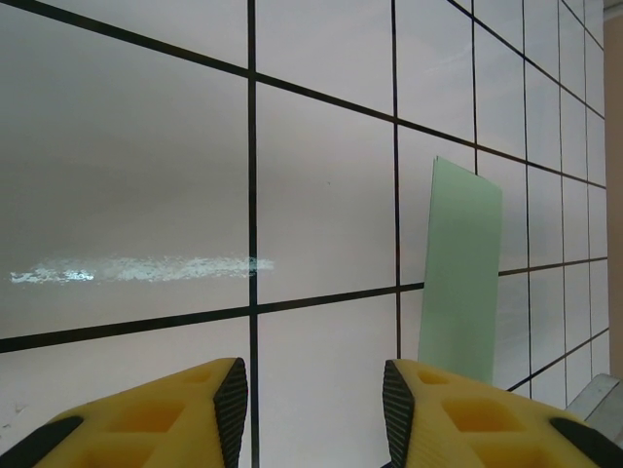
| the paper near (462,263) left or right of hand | right |
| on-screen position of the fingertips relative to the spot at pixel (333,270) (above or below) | below |
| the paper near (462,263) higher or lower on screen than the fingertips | higher |
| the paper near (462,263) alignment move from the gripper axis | 10.8 centimeters to the right / 6.9 centimeters down |
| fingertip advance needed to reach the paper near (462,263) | 17.2 centimeters |
